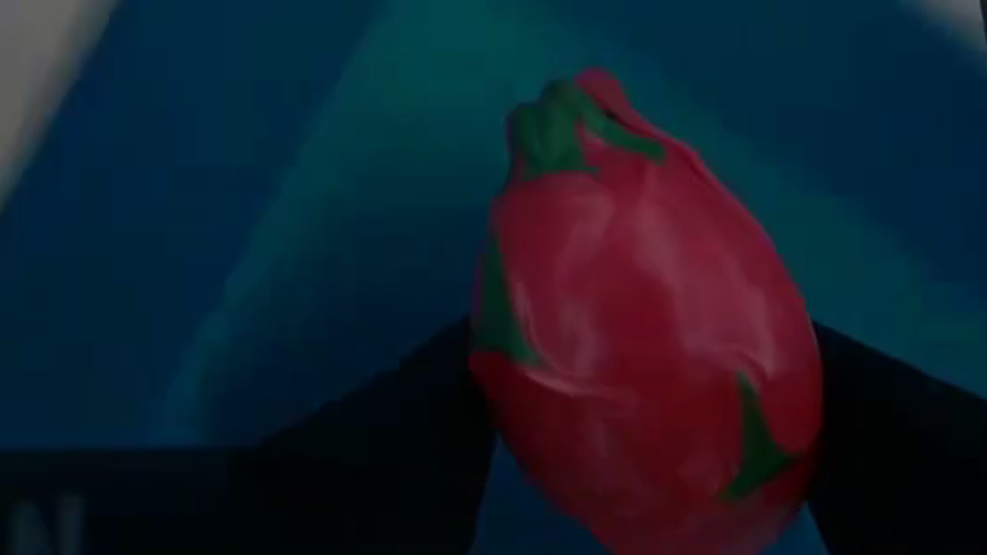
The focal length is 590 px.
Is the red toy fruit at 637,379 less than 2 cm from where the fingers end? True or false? false
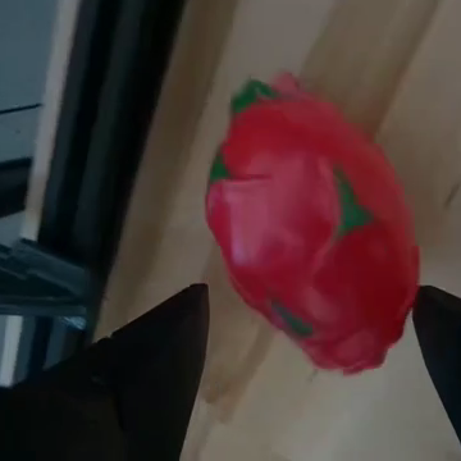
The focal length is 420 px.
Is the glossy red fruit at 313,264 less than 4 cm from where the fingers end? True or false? true
